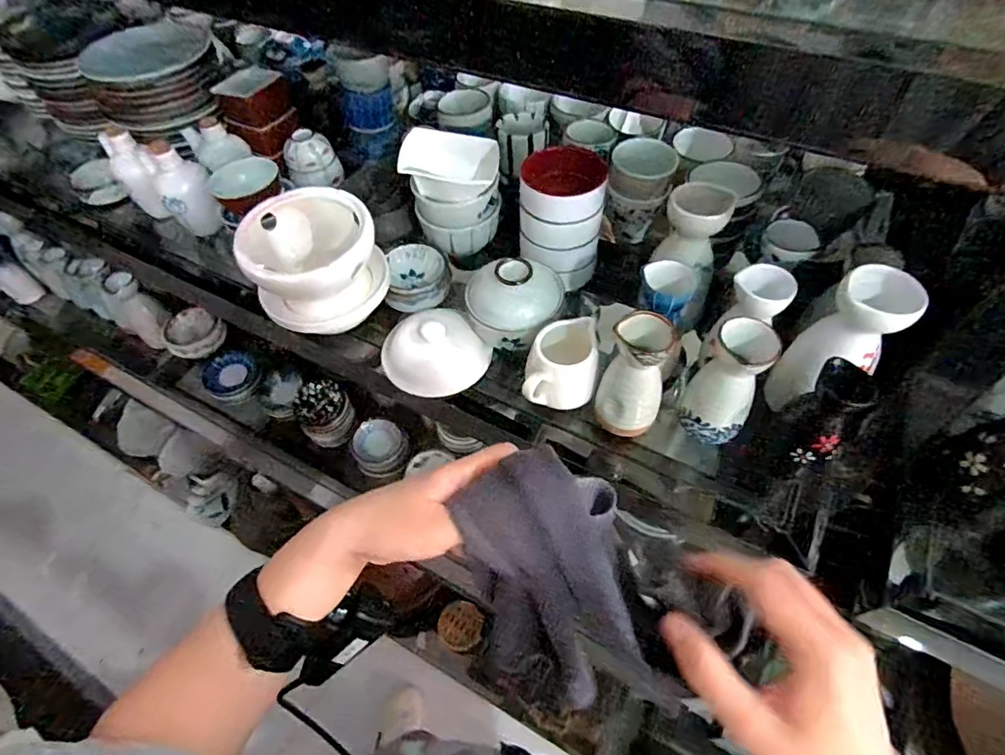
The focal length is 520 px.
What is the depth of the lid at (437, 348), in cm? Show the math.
Opposite edges: (380, 353), (492, 353)
Actual span ≈ 12.5 cm
Span in pixels = 492 - 380 = 112 px
Depth = focal length × actual span / span in pixels = 520 × 12.5 / 112 = 58.0 cm
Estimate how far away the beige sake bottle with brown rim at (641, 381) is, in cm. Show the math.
Opposite edges: (654, 312), (620, 437)
Actual span ≈ 11.8 cm
Span in pixels = √((654 - 620)² + (437 - 312)²) = 130 px
Depth = focal length × actual span / span in pixels = 520 × 11.8 / 130 = 47.2 cm
